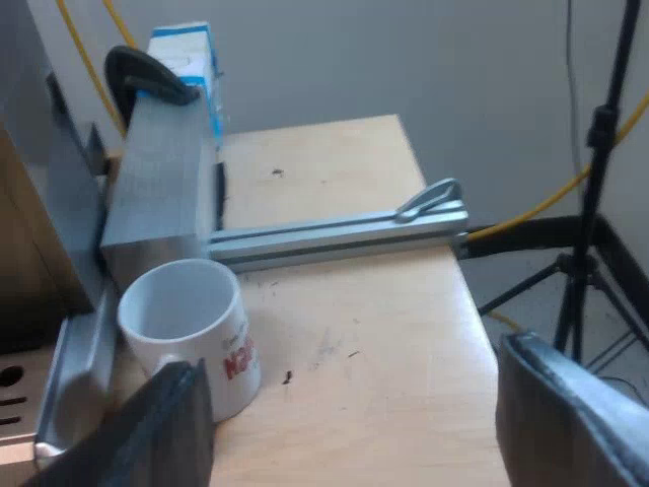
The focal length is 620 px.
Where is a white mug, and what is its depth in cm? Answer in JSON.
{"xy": [181, 311], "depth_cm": 47.2}
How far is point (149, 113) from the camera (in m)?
0.679
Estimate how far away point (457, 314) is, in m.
0.520
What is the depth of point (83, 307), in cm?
47.6
